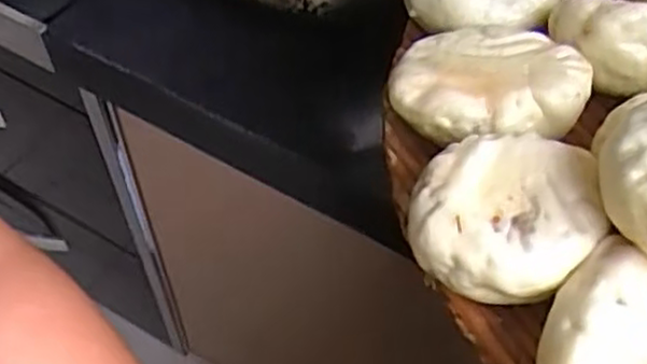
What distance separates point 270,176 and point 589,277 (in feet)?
1.058

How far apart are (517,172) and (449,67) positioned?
0.243 feet

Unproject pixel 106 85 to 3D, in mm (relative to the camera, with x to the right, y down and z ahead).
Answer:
(-172, -77, 633)

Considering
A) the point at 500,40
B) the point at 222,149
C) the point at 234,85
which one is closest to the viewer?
the point at 500,40

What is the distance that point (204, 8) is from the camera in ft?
2.045

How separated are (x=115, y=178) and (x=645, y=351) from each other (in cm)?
65.8

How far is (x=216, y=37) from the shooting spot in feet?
2.106

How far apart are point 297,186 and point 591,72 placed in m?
0.262

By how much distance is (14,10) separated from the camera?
2.146ft

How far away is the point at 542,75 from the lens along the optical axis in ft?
1.236

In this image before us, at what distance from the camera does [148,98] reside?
24.10 inches

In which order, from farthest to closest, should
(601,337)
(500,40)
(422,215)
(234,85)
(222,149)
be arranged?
1. (234,85)
2. (222,149)
3. (500,40)
4. (422,215)
5. (601,337)

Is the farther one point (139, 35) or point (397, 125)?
point (139, 35)

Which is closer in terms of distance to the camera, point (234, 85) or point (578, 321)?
point (578, 321)

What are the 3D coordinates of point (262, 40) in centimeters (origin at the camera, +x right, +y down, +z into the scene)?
(-4.8, -11.1, 61.9)

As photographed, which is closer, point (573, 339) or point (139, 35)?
point (573, 339)

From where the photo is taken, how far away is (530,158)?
1.132 feet

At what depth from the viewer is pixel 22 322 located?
1.051 feet

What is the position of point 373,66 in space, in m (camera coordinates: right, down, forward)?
(0.040, -0.092, 0.630)

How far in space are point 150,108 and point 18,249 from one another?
11.71 inches

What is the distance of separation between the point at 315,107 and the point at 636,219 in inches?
16.47

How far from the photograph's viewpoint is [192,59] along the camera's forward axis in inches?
26.62

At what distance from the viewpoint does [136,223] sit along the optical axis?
0.921 metres
